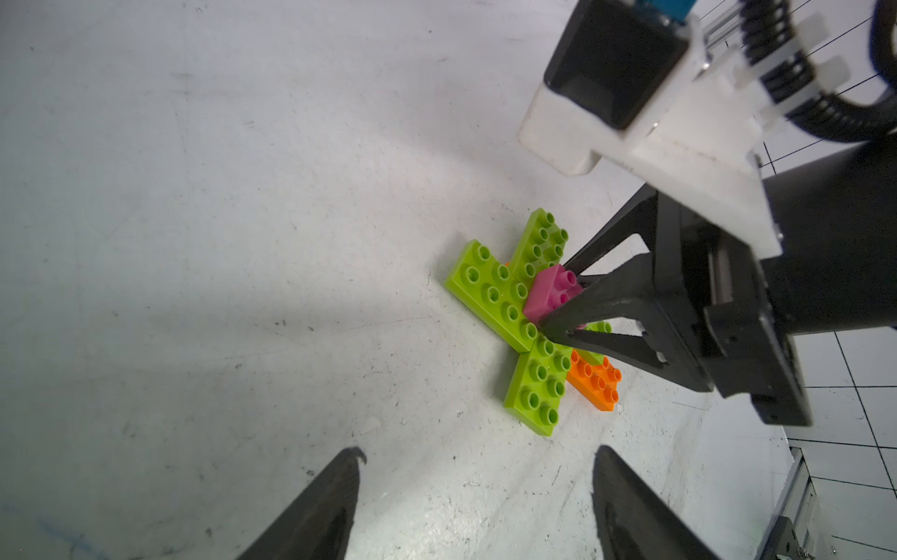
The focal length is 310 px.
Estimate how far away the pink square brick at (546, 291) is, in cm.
18.7
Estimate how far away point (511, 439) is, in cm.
18.3
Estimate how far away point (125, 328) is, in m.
0.10
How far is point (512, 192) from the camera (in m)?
0.24
